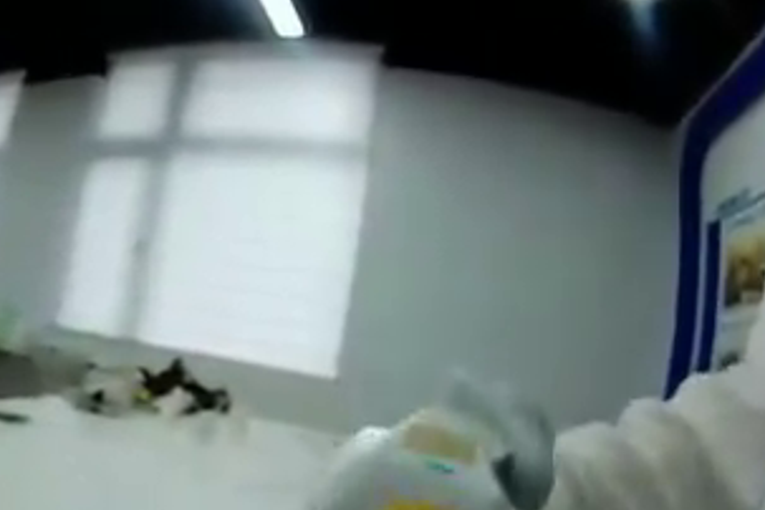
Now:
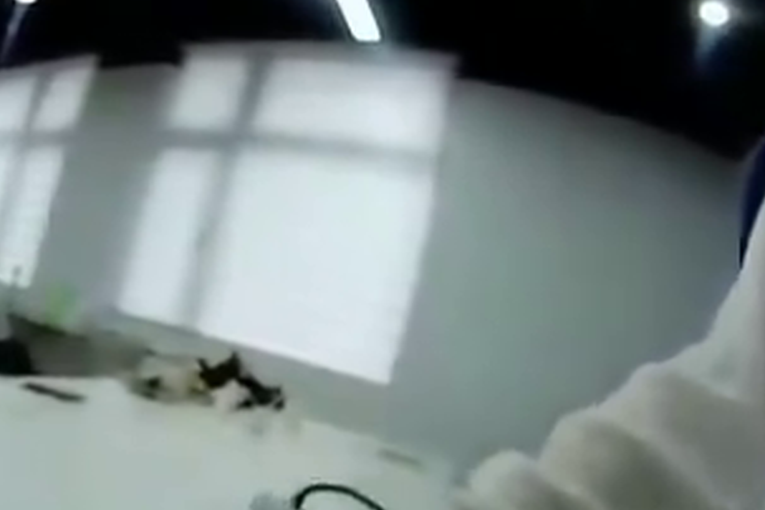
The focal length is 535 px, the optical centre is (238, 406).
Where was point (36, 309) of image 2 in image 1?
out of view
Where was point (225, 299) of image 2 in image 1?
[165, 306]
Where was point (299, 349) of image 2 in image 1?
[242, 350]
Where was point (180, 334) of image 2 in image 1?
[122, 345]
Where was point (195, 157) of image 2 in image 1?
[127, 166]
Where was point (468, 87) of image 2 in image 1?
[395, 76]
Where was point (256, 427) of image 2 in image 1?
[203, 432]
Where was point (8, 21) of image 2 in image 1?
out of view
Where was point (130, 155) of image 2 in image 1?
[62, 169]
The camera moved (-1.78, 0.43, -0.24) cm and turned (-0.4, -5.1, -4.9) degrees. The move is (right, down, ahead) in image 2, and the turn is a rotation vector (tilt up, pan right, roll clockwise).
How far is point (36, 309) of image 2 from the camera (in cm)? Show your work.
In image 1: out of view, so can't triangulate
Depth by eye: about 285.0 cm
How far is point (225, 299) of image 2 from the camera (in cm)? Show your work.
In image 1: (165, 306)
Lens distortion: small
Corrected for the turn = (165, 306) rotated by (0.4, 5.1, 4.9) degrees = (222, 299)
Shift in x = 222 - 225 = -3 px, too small to triangulate
Depth by eye: about 245.7 cm
